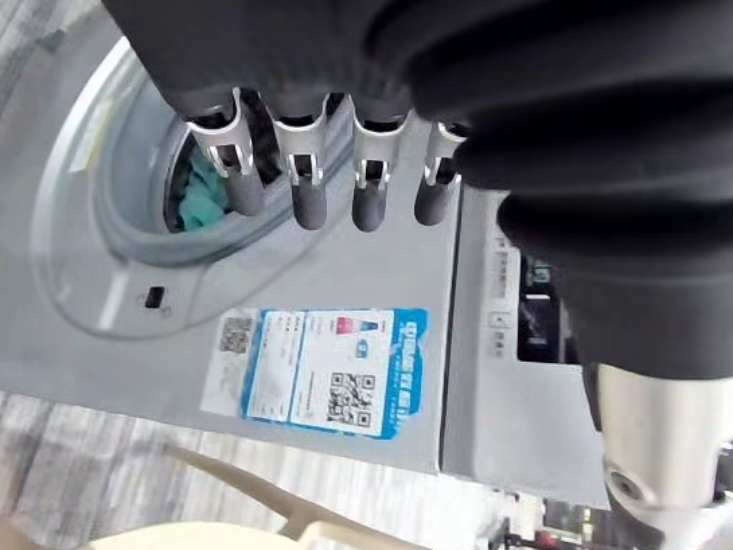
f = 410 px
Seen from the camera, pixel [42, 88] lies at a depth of 0.638 meters.
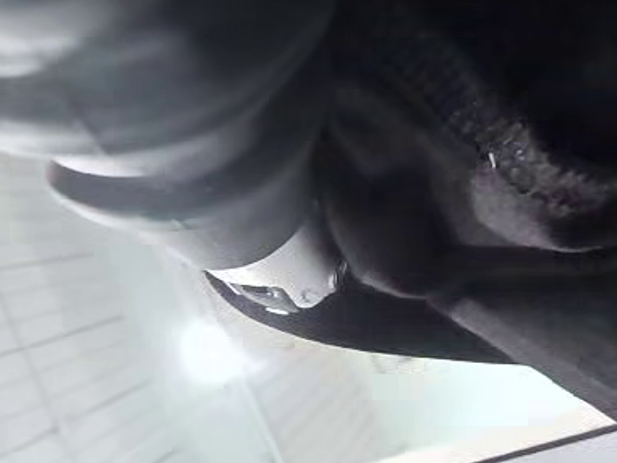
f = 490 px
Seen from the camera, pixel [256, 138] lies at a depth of 0.066 meters.
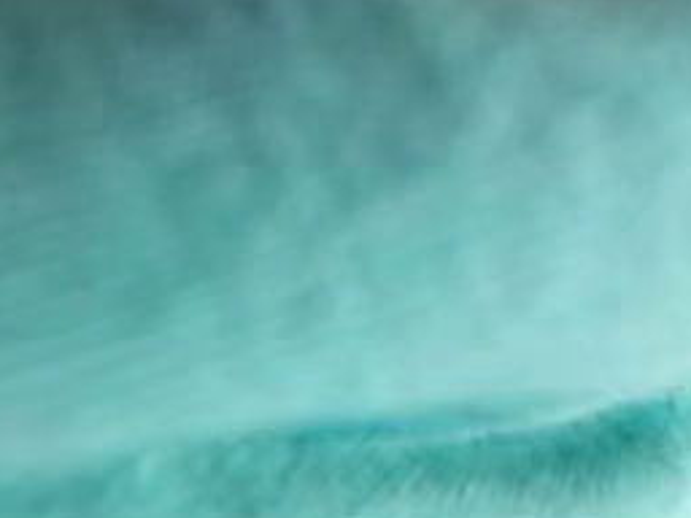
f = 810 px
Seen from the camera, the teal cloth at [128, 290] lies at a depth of 0.046 meters.
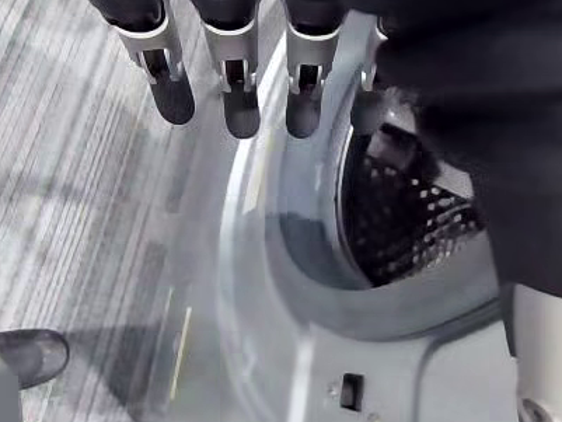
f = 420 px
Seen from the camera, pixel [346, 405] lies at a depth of 0.203 meters.
